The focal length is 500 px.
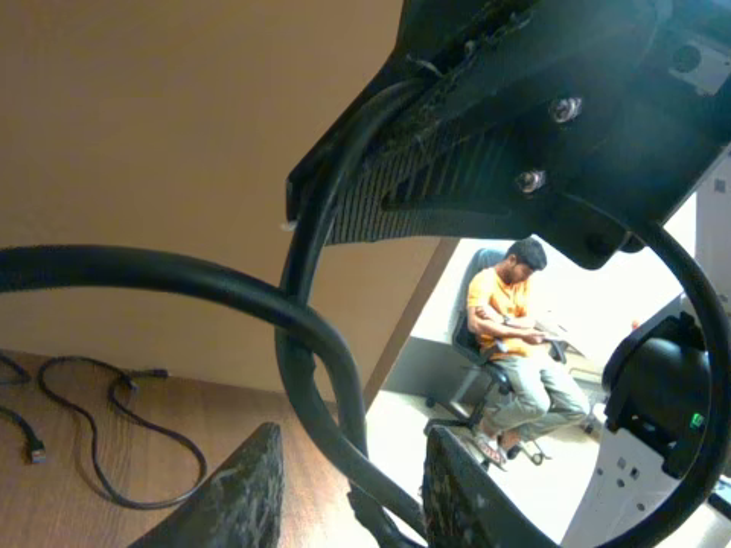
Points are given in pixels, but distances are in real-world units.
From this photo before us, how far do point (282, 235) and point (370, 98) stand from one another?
0.689 metres

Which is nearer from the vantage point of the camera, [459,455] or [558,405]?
[459,455]

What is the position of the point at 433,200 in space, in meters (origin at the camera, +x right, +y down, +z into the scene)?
(0.016, -0.018, 0.120)

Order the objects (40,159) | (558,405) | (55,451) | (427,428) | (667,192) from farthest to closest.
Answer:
(427,428)
(558,405)
(40,159)
(55,451)
(667,192)

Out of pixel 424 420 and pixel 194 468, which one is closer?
pixel 194 468

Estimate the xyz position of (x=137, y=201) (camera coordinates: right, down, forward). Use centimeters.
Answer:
(-31.8, -10.1, 68.8)

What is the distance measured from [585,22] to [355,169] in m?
0.058

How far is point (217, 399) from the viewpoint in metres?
0.803

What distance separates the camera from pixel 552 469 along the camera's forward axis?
122.43 inches

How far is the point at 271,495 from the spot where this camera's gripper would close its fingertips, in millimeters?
23

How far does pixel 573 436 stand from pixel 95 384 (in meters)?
3.656

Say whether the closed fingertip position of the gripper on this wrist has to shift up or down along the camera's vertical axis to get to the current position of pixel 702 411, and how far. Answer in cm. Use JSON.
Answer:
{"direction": "down", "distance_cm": 5.2}

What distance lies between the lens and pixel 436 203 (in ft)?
0.399

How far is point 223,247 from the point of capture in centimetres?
75.4

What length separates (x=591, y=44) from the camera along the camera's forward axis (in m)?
0.103

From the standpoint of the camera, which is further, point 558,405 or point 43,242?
point 558,405

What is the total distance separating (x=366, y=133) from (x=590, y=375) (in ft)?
11.082

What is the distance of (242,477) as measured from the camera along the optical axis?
0.230 feet

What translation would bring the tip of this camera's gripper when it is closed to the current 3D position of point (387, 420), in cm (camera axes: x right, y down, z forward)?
(13.0, 81.8, 277.3)

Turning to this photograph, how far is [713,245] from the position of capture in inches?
11.63

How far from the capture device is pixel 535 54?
10.1 centimetres

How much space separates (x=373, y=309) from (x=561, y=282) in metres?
2.505

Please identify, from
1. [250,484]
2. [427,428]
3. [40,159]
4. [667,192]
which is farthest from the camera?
[427,428]

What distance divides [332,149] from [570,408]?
2894mm

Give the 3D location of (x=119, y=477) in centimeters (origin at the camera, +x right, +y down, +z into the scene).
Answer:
(-29.1, 24.0, 57.9)

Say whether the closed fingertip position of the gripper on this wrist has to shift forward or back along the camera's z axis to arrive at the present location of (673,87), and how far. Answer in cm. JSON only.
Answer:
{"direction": "forward", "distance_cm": 2.4}

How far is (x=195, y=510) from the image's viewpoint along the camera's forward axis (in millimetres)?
61
